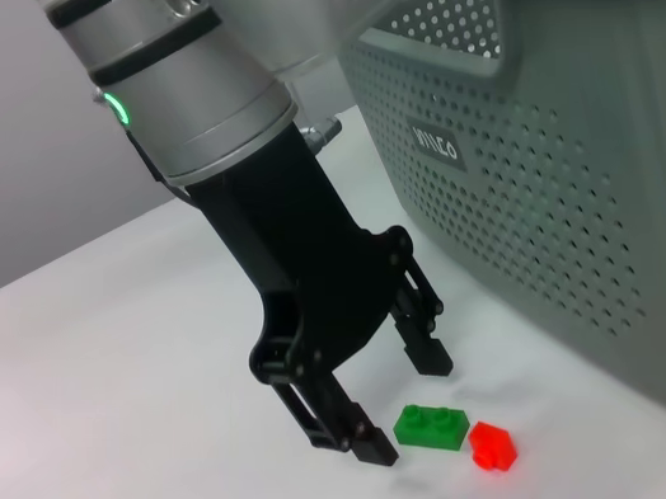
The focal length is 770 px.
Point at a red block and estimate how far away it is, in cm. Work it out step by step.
Position in the image: (495, 446)
Endpoints: (470, 446), (515, 446)
Size in pixels = 515 - 470 = 45 px
Physical size ≈ 1.9 cm
Distance from the camera = focal length × physical size / size in pixels = 770 × 1.9 / 45 = 32.5 cm
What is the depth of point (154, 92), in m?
0.24
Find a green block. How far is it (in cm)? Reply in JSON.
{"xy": [431, 427], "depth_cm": 35.1}
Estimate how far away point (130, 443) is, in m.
0.43
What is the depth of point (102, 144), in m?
0.80
